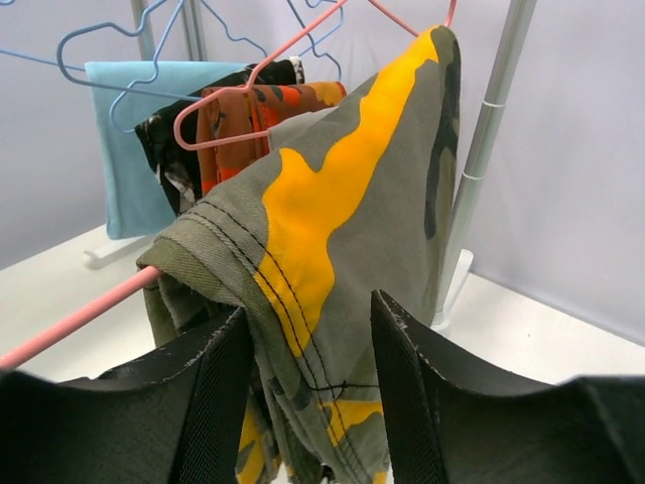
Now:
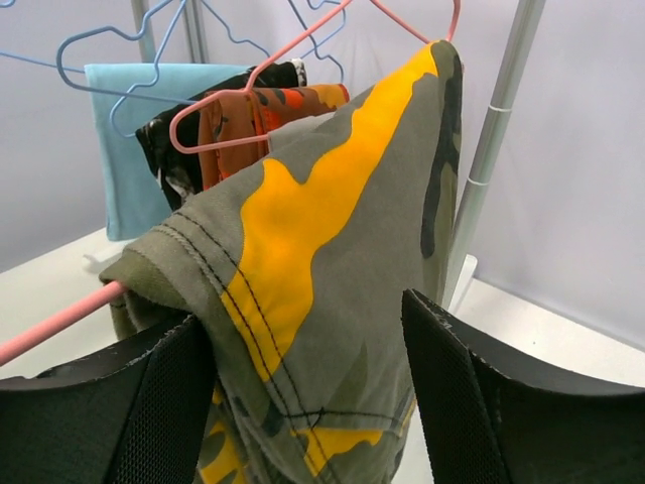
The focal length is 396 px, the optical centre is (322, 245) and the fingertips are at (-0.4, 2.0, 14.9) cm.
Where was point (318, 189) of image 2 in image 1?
[332, 175]
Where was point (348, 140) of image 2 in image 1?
[357, 128]
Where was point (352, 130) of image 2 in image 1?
[360, 118]
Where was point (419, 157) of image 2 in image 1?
[421, 142]
